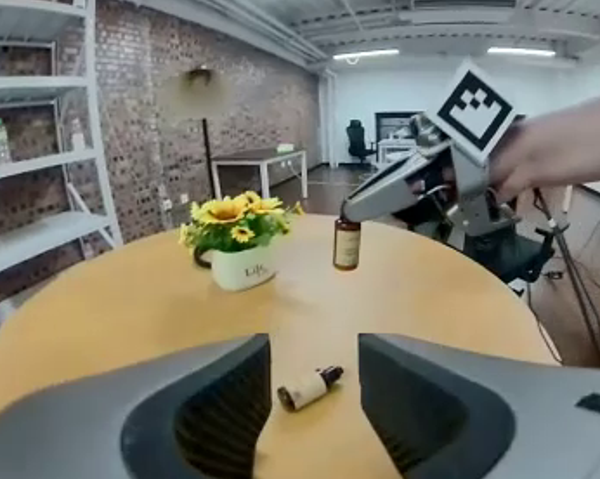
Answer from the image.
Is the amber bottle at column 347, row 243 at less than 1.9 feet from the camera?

Yes.

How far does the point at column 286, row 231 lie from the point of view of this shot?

1.8 feet.

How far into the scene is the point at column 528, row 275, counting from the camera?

3.3 feet.

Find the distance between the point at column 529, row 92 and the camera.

11.7 feet.

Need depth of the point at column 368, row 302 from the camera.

1.5 feet.

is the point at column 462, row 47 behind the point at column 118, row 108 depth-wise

Yes.

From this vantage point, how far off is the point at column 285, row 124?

14.9 feet.

